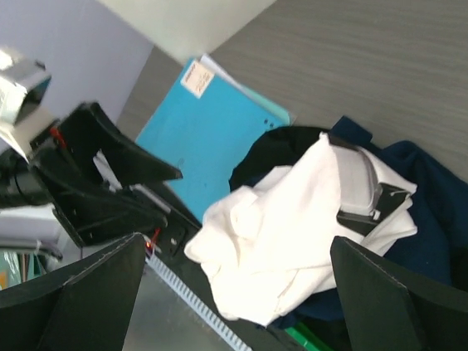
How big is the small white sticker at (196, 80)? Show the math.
Physical span: about 6.0 cm
Edges: (189, 91), (205, 67)
Span in pixels = sqrt((205 - 189)^2 + (91 - 67)^2) = 29 px
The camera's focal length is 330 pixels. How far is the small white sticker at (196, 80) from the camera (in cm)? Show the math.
Distance from the camera = focal length * physical span / span in pixels = 330 * 6.0 / 29 = 68.3 cm
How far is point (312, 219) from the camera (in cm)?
33.9
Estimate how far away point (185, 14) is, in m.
0.62
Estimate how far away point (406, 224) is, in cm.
32.6
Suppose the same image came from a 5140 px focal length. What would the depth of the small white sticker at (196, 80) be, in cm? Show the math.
Distance from the camera = focal length * physical span / span in pixels = 5140 * 6.0 / 29 = 1063.4 cm
